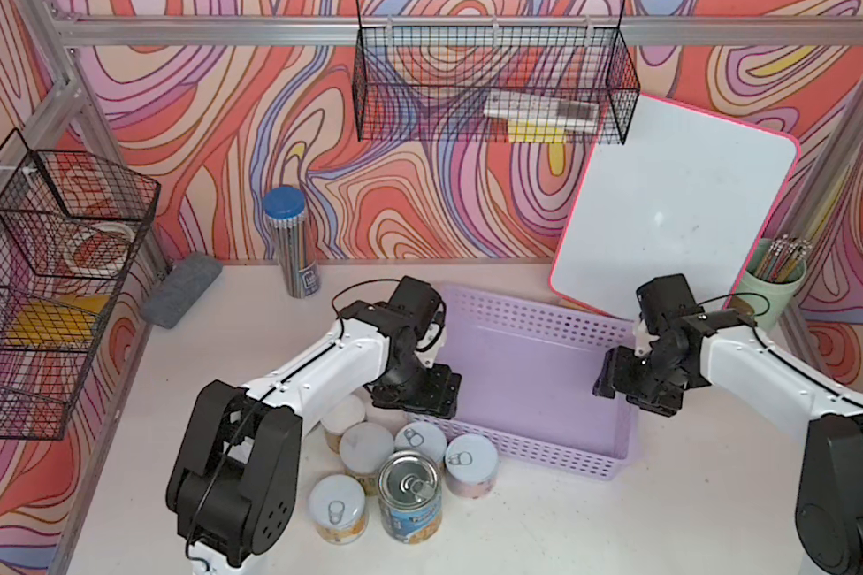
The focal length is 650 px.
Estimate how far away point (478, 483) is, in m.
0.891
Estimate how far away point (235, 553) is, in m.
0.540
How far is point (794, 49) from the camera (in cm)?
95.5
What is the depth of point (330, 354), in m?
0.634
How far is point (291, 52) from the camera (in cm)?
95.6
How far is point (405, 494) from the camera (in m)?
0.825
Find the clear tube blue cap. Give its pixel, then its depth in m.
(284, 203), 1.167 m
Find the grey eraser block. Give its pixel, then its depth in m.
(177, 294), 1.150 m
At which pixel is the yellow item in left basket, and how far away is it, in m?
(54, 319), 0.726 m
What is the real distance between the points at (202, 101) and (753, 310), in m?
0.929
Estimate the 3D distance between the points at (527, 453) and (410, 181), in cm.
51.2
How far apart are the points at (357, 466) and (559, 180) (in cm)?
60.4
